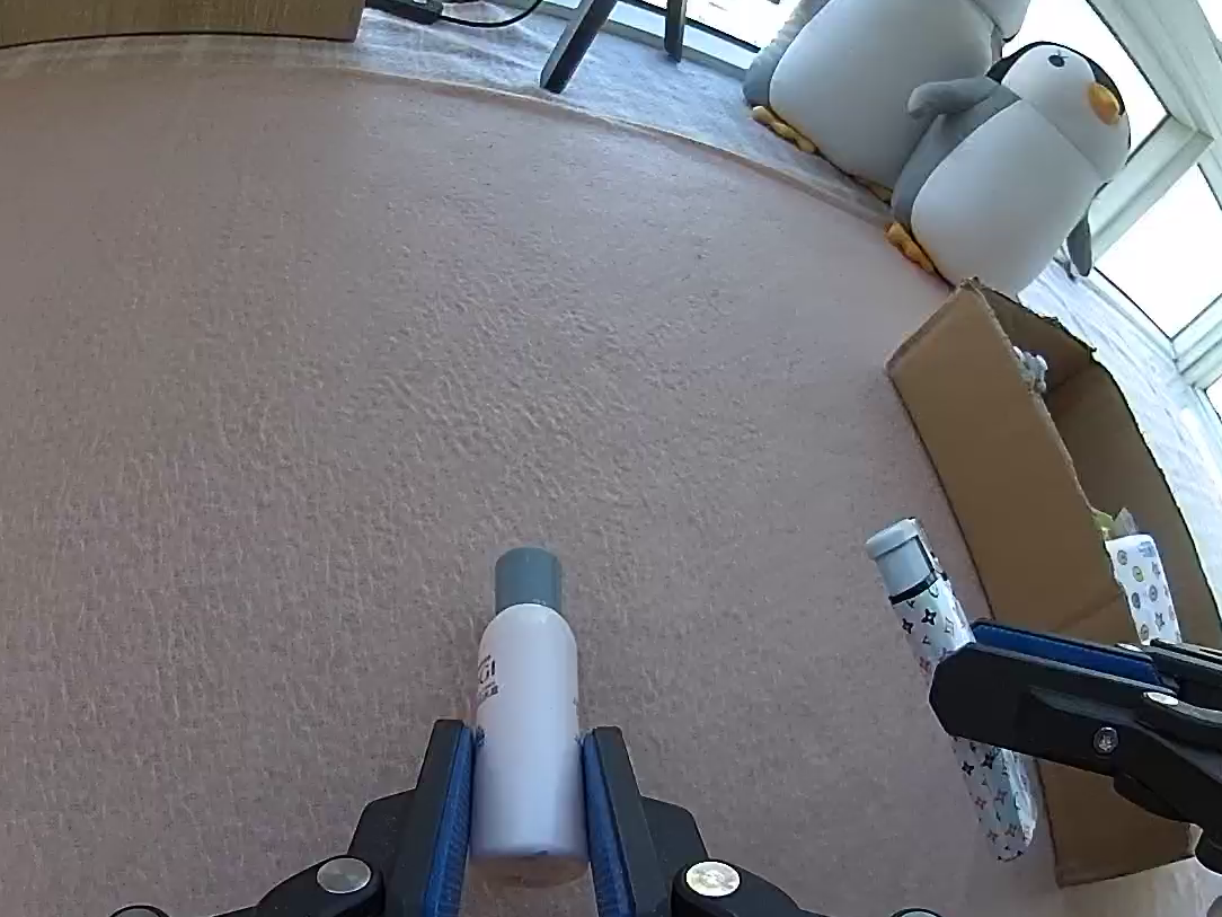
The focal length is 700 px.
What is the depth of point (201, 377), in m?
0.17
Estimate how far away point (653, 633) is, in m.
0.18
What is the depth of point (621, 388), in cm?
21.9
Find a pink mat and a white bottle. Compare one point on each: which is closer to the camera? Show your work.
Pink mat: at (73, 467), depth ≈ 14.5 cm
White bottle: at (527, 735), depth ≈ 11.7 cm
Comparison: 11.7 < 14.5
Closer: white bottle
